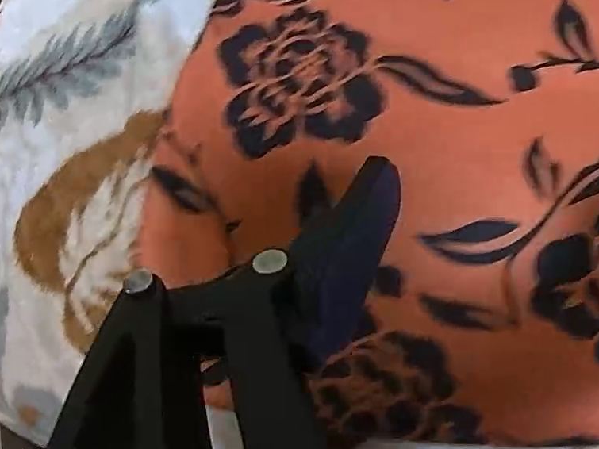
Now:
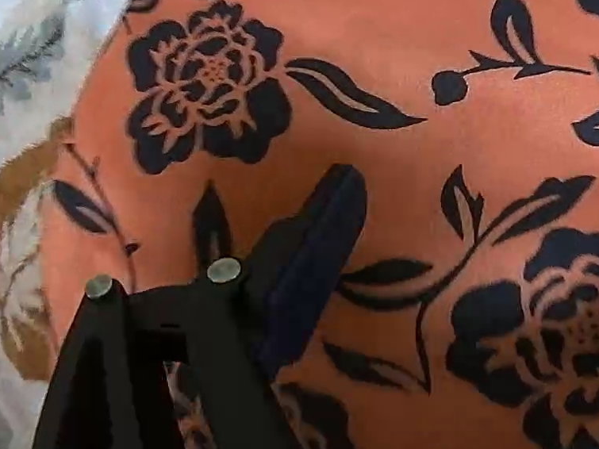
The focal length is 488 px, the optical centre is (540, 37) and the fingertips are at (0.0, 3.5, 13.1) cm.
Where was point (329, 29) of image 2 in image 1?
[411, 32]
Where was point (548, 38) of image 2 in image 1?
out of view
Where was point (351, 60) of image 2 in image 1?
[434, 57]
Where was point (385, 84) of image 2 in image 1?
[467, 76]
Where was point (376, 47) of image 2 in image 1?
[456, 47]
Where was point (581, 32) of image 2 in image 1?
out of view
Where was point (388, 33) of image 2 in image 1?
[465, 35]
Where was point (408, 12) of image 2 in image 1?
[482, 18]
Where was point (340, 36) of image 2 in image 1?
[422, 38]
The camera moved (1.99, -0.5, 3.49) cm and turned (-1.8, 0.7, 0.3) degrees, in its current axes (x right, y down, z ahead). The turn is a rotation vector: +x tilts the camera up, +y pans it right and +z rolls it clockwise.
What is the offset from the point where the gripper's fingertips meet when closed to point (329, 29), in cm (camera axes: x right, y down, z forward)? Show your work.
In image 1: (411, 32)
Lens distortion: too large to triangulate
Depth ≈ 15.8 cm
Right of the camera ≈ -7.3 cm
Down from the camera ≈ -0.3 cm
Offset = (right, down, depth) − fingertips = (-7.3, -0.3, 15.8) − (0.0, 3.5, 13.1) = (-7.3, -3.8, 2.7) cm
Between the fingers? no
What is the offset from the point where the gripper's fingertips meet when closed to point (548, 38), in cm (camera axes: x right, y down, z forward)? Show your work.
In image 1: out of view, so can't triangulate
Depth ≈ 16.4 cm
Right of the camera = (x − centre x) × depth / focal length = (548 − 540) × 16.4 / 488 = 0.3 cm
Down from the camera = (y − centre y) × depth / focal length = (38 − 37) × 16.4 / 488 = 0.0 cm
Offset = (right, down, depth) − fingertips = (0.3, 0.0, 16.4) − (0.0, 3.5, 13.1) = (0.3, -3.5, 3.3) cm
Between the fingers? no
